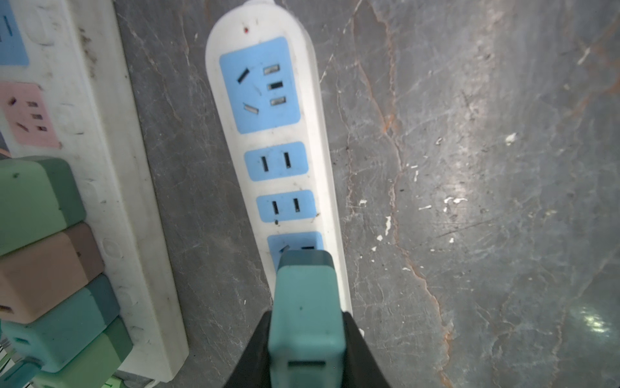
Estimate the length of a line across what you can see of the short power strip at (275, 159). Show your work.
True size ~ 5.2 cm
Endpoints: (234, 166), (328, 151)
Apparent size = sqrt((328 - 234)**2 + (166 - 151)**2) = 95 px
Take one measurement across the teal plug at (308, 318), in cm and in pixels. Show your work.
True size ~ 2.5 cm
Endpoints: (271, 318), (342, 318)
Apparent size = 342 - 271 = 71 px
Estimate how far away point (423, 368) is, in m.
0.186
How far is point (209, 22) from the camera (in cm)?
12.2
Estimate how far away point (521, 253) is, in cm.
13.7
